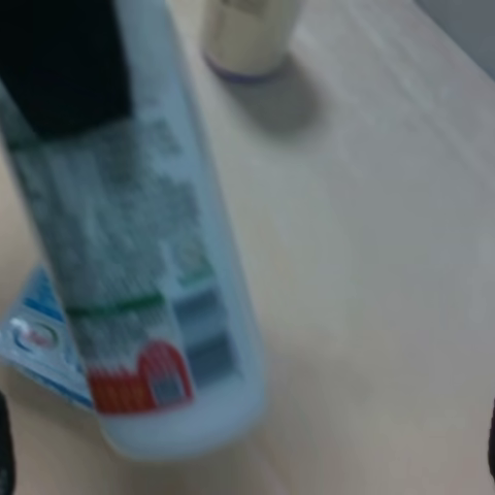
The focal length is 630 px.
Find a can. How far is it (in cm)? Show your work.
Location: (246, 35)
Edges: (201, 40), (290, 40)
Size in the image = 290 − 201 = 89 px
Physical size ≈ 6.7 cm
Distance = focal length × physical size / size in the image = 630 × 6.7 / 89 = 47.4 cm
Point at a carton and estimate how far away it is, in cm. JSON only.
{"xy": [30, 334], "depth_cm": 33.0}
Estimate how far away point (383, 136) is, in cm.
48.4
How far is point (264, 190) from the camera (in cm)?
44.2
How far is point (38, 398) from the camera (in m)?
0.357
